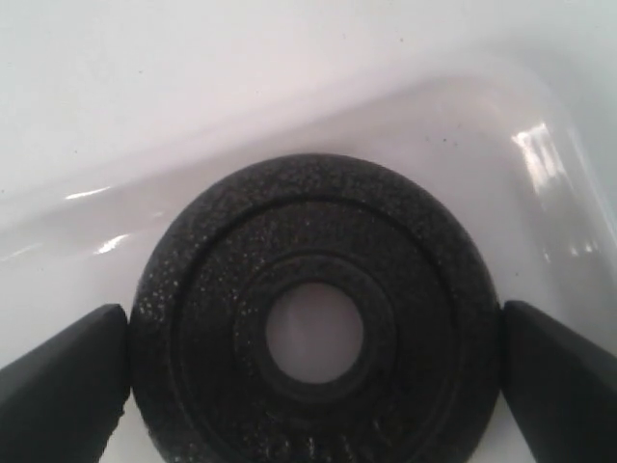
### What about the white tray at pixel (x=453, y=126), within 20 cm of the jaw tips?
Yes

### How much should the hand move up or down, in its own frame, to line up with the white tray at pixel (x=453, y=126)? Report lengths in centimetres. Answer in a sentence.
The TCP, moving up or down in the tool frame to center on the white tray at pixel (x=453, y=126), needs to go 4.6 cm up.

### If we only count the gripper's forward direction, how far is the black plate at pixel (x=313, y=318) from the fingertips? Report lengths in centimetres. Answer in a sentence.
Counting only the direction the gripper points, the black plate at pixel (x=313, y=318) is ahead of the jaw tips by 1.0 cm.

